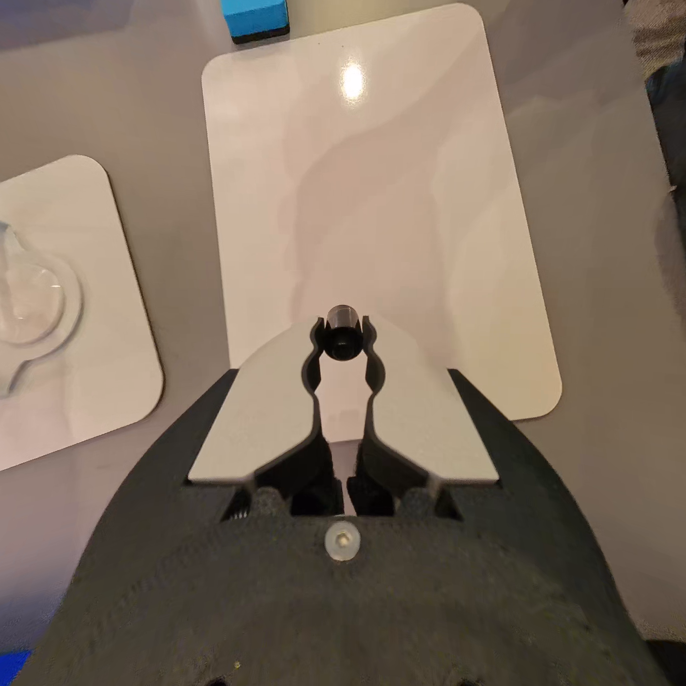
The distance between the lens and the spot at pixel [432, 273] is 0.211m.
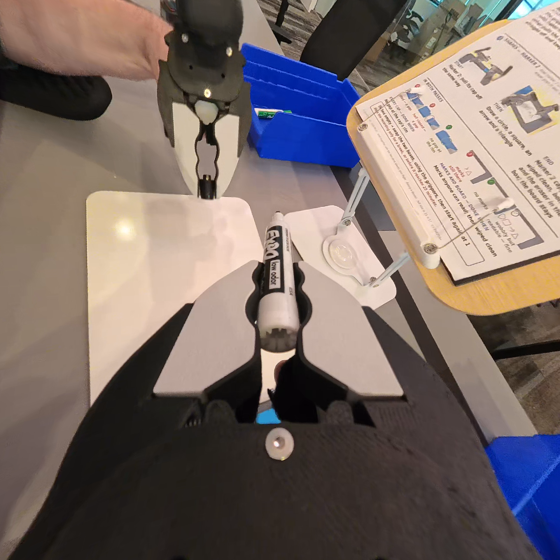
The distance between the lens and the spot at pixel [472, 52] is 0.299m.
